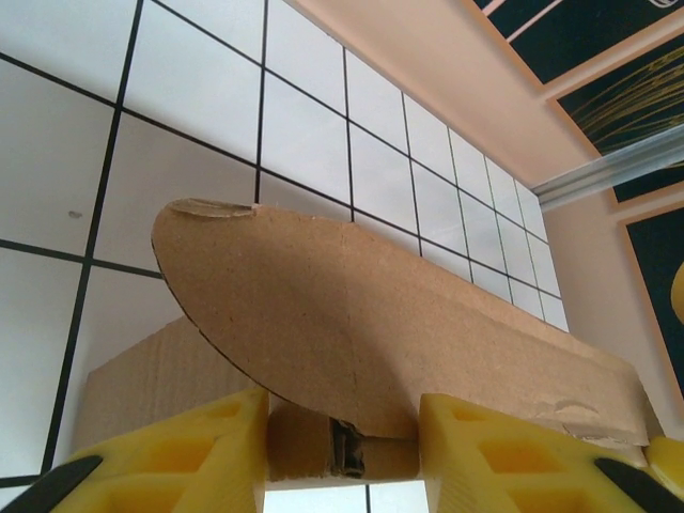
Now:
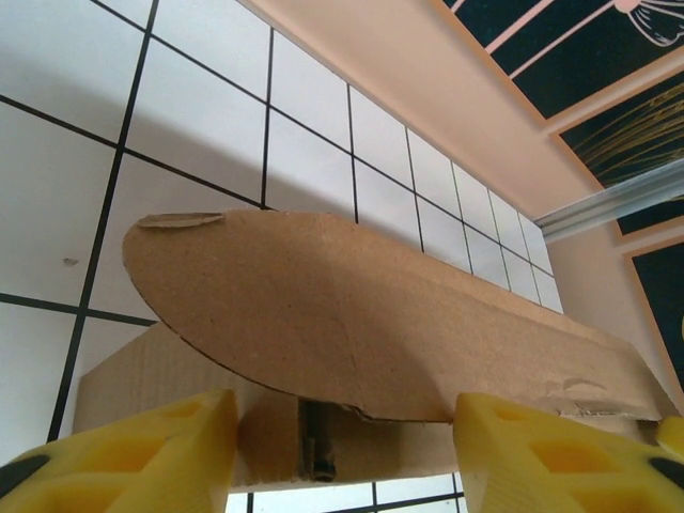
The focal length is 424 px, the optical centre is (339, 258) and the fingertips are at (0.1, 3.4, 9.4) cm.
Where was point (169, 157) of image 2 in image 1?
[165, 117]
